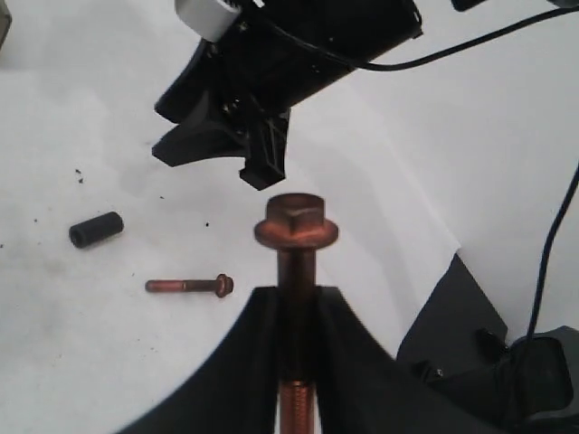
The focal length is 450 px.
[request] Compute the depth of the loose bolt seen at column 190, row 285 in camera coordinates.
[reply] 35.7 centimetres.
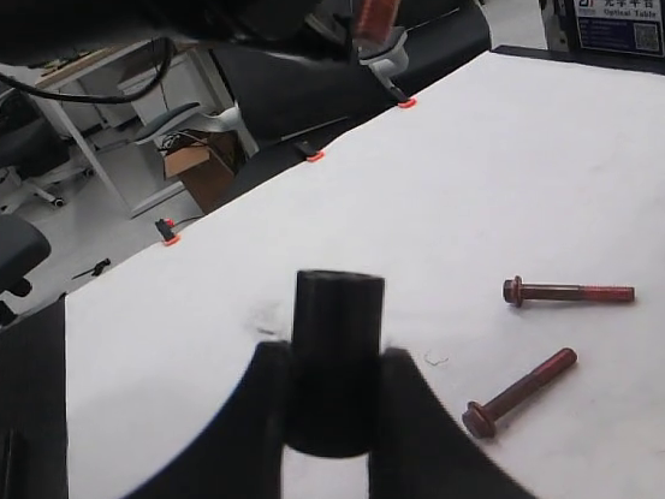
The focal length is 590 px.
[request] Compute the depth of the spot at column 156, row 15 in camera coordinates.
[reply] 17.2 centimetres.
